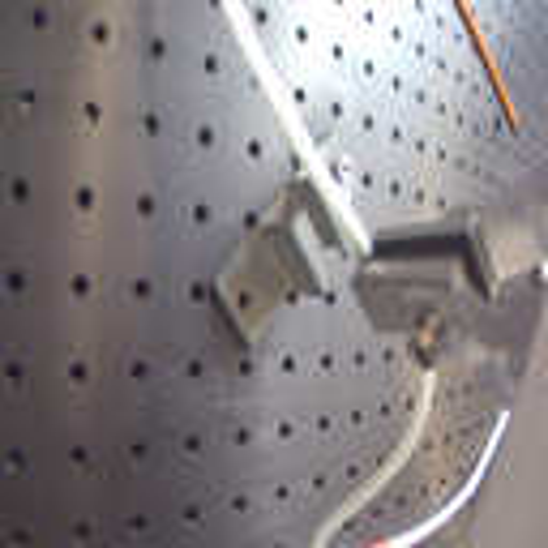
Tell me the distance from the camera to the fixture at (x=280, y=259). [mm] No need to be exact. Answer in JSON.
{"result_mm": 195}

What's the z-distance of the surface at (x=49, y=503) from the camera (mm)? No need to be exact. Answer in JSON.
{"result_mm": 148}

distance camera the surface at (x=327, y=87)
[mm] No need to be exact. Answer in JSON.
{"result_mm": 223}

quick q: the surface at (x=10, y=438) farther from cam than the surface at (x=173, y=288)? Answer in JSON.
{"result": false}

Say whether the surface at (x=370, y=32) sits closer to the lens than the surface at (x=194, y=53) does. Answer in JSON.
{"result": false}

